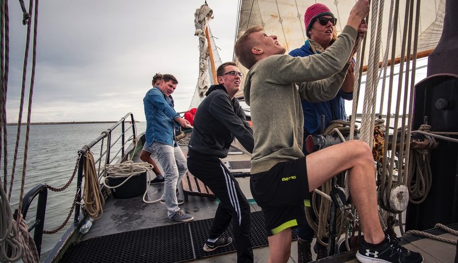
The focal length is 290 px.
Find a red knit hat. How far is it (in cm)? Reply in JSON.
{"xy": [315, 15], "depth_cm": 175.3}
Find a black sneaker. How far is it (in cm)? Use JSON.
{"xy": [217, 243], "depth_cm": 229.3}
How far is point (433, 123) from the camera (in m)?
1.80
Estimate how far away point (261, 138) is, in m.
1.40
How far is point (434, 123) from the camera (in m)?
1.79
